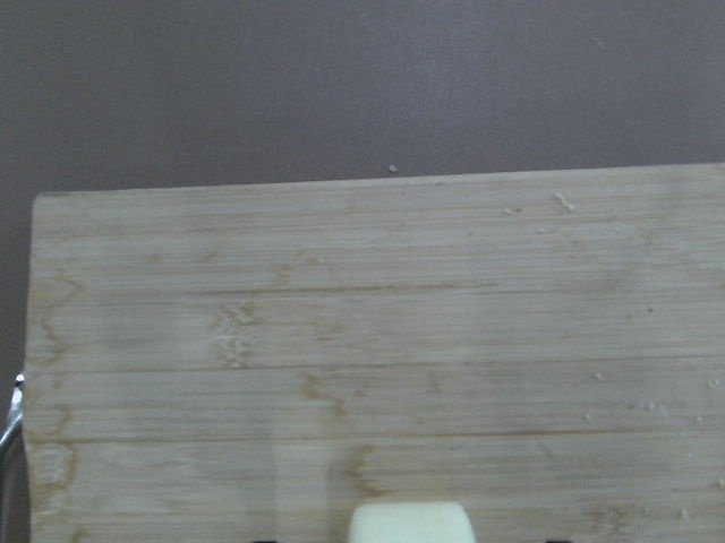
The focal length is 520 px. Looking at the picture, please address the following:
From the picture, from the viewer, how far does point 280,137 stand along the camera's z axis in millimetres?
203

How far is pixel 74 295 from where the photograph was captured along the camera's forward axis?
179mm

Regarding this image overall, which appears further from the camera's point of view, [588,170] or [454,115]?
[454,115]

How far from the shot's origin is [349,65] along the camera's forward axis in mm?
206

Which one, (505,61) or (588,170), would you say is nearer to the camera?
(588,170)

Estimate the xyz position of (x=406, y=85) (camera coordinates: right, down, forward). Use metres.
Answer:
(0.016, -0.072, 0.204)

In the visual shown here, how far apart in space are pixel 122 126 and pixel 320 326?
4.56 inches

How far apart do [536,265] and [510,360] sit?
0.033 meters

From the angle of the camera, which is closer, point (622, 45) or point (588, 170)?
point (588, 170)

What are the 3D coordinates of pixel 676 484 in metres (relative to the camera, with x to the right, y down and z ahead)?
(0.097, 0.067, 0.162)

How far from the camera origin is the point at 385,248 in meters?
0.177

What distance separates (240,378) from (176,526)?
0.165 ft

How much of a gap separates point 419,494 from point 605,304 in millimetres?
86

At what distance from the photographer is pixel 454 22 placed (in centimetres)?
20.7

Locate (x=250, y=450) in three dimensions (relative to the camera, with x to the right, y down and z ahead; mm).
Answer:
(-36, 59, 169)

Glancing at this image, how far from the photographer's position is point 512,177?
179 mm

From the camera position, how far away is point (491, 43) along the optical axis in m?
0.204

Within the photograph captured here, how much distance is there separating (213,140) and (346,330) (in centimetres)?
9.3

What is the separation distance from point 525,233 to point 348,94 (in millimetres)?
87

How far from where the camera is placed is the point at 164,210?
18.3 centimetres

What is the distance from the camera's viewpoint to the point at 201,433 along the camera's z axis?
0.559 ft
